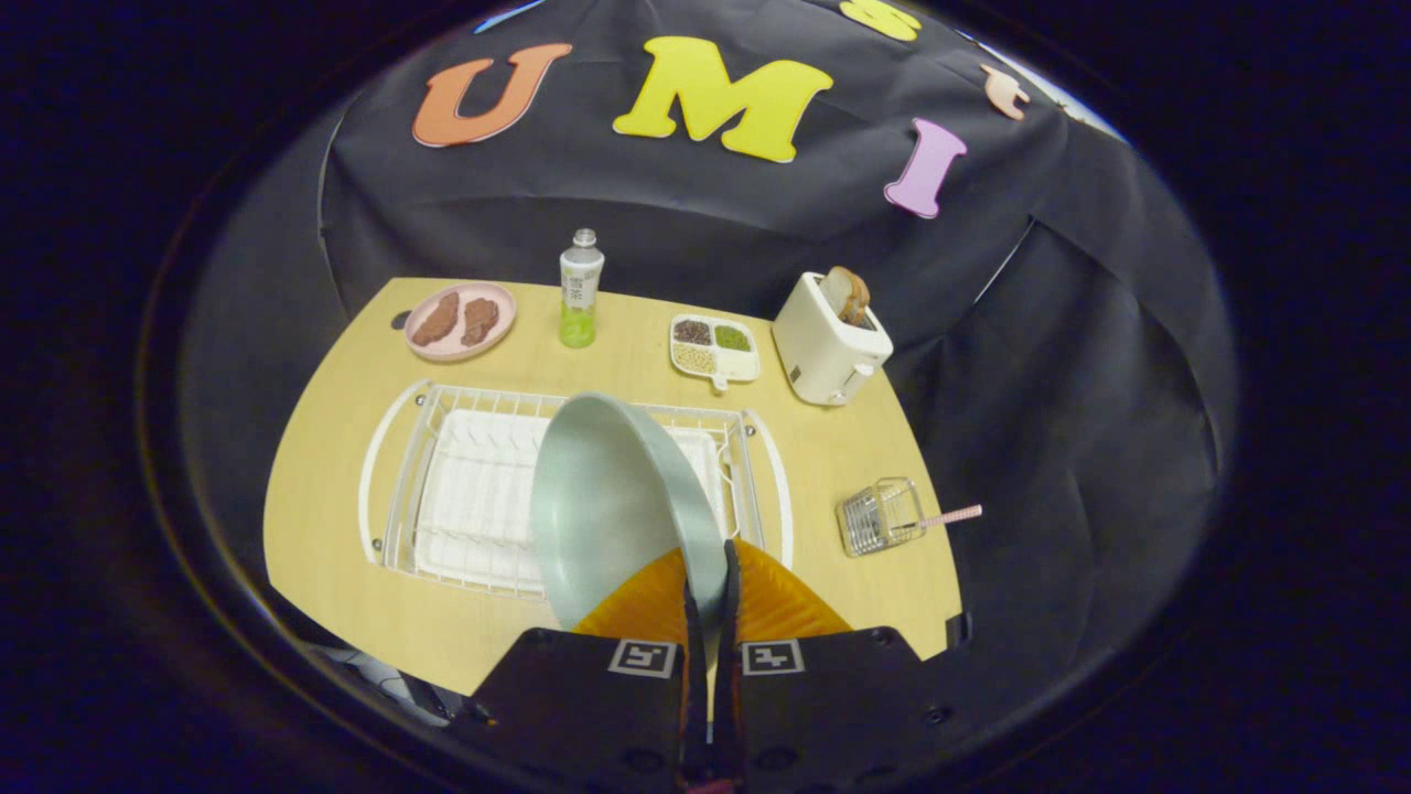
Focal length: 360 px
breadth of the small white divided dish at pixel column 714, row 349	16 centimetres
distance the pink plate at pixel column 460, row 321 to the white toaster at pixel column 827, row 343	63 centimetres
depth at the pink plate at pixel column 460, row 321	49 centimetres
